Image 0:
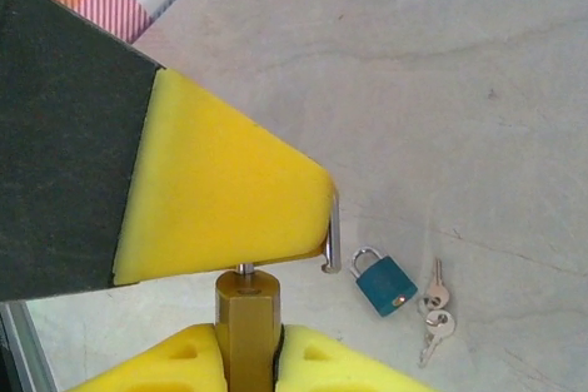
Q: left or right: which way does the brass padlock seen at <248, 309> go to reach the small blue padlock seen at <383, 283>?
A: Right.
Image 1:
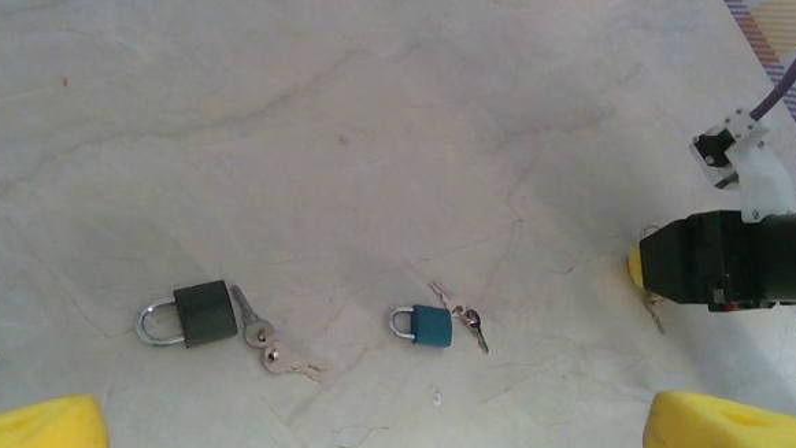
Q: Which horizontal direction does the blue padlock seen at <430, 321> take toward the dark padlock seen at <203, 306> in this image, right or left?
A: Left.
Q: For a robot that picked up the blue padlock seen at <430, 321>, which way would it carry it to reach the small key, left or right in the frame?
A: Left.
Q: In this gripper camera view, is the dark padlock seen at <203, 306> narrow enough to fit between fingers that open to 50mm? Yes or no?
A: Yes.
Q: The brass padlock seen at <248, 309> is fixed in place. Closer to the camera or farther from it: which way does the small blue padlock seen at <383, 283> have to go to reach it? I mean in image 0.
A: Closer.
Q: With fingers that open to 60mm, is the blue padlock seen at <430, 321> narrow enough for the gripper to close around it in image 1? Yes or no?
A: Yes.
